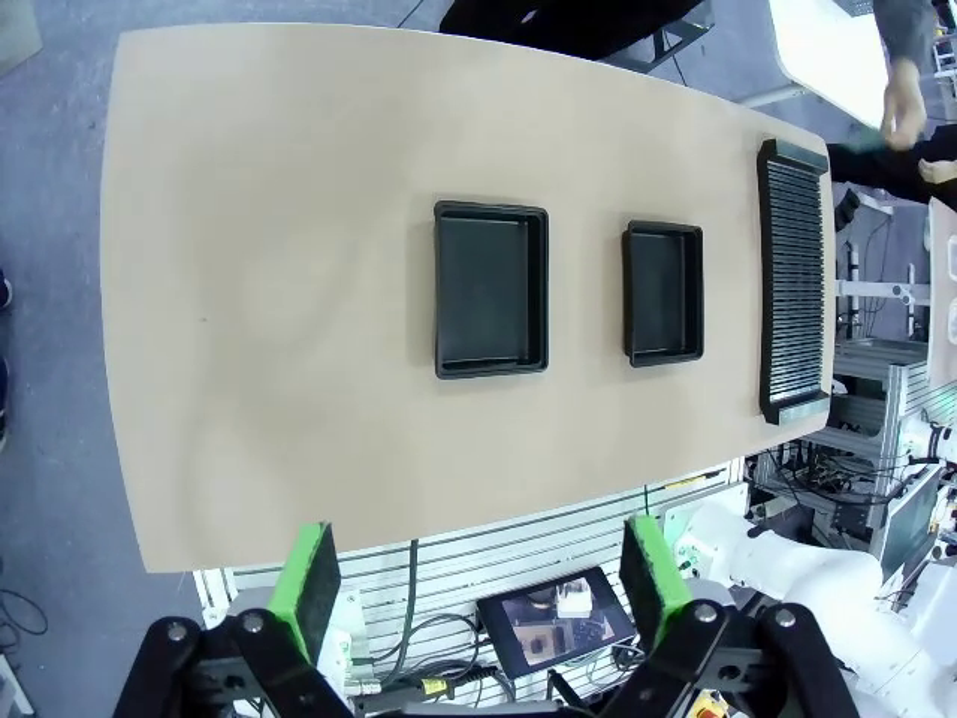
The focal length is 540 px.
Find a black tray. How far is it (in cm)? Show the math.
Pixel: (489, 289)
Edge pixels: (491, 204), (491, 376)
Size in the image = 376 - 204 = 172 px
Real size ≈ 19.1 cm
Distance = focal length * real size / size in the image = 540 * 19.1 / 172 = 60.0 cm
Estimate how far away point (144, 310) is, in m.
0.467
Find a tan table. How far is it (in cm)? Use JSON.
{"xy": [269, 376], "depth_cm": 52.9}
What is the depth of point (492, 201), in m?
0.603
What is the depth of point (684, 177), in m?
0.715
